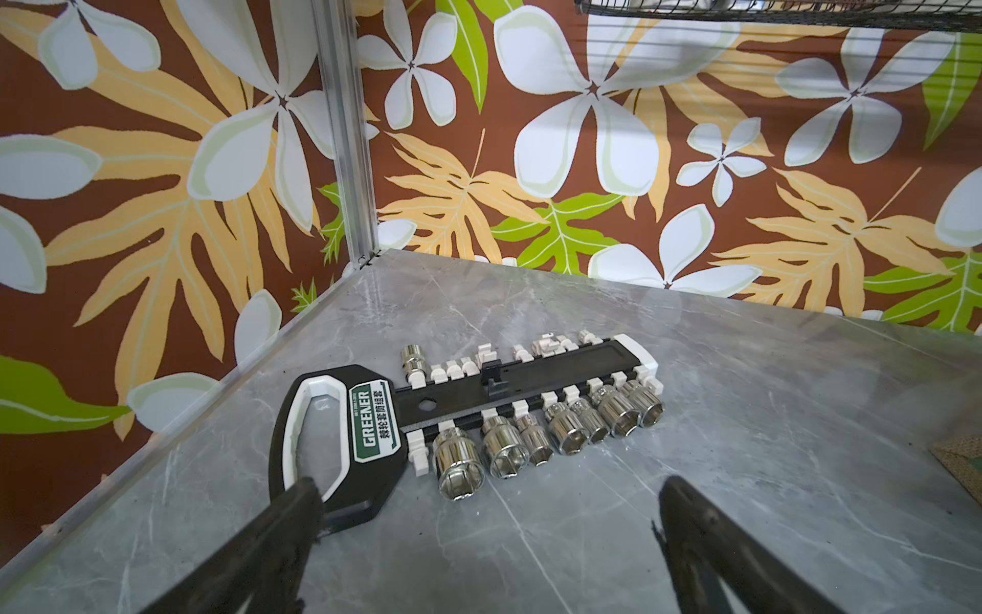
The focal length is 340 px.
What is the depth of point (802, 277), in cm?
46.9
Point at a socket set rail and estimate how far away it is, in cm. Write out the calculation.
Pixel: (591, 382)
Edge pixels: (269, 465), (657, 363)
Size in pixels = √((657 - 269)² + (465 - 363)²) = 401 px
Actual size ≈ 31.7 cm
Distance from the camera = focal length × actual size / size in pixels = 340 × 31.7 / 401 = 26.9 cm
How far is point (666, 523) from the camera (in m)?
0.093
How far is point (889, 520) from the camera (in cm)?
23.2
